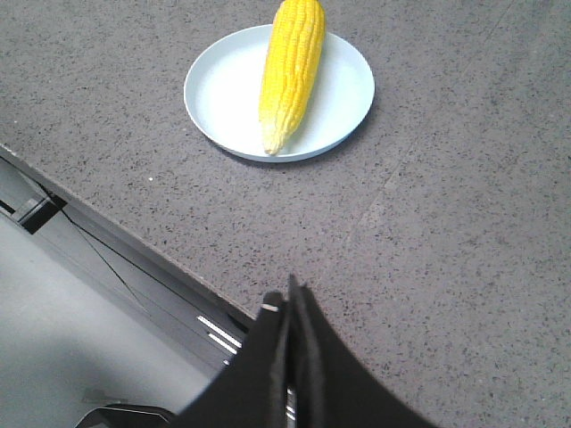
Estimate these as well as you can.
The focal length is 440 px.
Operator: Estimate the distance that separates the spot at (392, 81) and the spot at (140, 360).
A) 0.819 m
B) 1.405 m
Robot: A
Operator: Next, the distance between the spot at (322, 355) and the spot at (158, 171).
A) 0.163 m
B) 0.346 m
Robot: B
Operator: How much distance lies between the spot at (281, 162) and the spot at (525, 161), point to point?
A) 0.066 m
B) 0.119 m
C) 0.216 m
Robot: C
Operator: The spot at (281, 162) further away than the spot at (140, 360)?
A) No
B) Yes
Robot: A
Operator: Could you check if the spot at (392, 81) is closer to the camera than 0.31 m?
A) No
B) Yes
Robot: A
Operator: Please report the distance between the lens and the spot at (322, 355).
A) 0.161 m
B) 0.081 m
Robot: B
